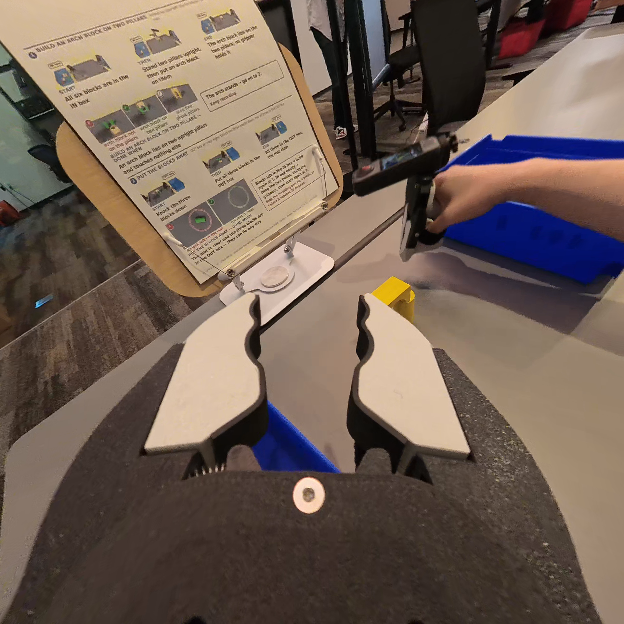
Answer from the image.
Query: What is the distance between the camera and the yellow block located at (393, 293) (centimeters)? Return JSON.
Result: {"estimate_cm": 33.8}
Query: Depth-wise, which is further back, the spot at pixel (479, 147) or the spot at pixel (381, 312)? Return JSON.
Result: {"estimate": "spot at pixel (479, 147)"}
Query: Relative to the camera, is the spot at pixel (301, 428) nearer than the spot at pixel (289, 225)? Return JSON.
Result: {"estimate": true}
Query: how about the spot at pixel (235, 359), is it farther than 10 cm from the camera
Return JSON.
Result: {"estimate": false}
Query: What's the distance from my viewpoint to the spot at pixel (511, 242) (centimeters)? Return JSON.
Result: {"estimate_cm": 41.8}
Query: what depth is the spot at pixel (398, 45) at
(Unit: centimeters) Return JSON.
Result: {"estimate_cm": 459.5}
